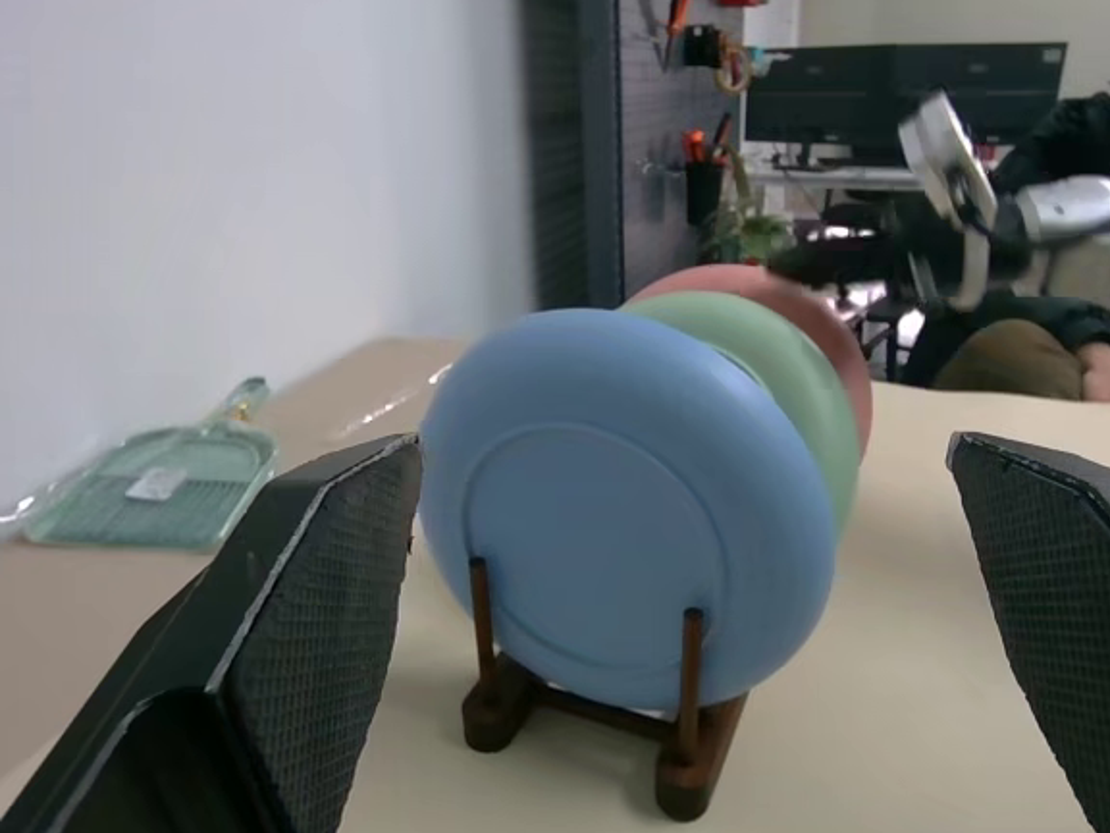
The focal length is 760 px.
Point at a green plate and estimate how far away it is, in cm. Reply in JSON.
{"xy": [742, 330], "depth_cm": 33.9}
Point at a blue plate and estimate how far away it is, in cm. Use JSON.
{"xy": [631, 484], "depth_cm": 27.6}
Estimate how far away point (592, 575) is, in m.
0.295
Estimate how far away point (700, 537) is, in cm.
27.1
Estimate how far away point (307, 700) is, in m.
0.067
